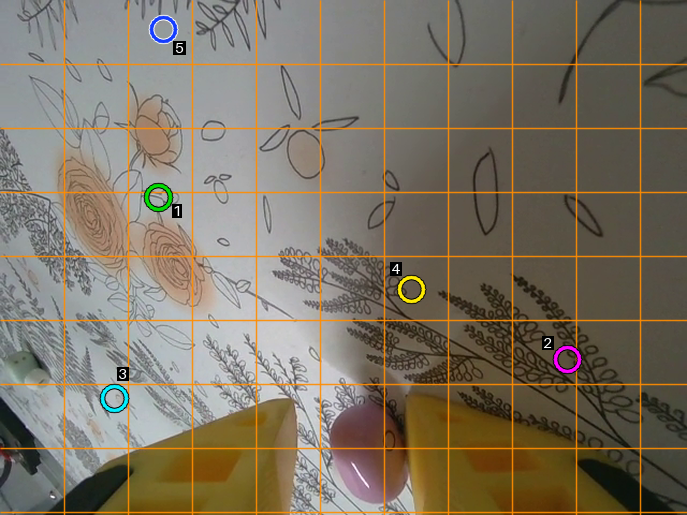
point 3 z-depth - 8 inches
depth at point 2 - 3 inches
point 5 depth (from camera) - 3 inches
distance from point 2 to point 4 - 1 inch
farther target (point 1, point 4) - Point 1
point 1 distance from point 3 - 5 inches
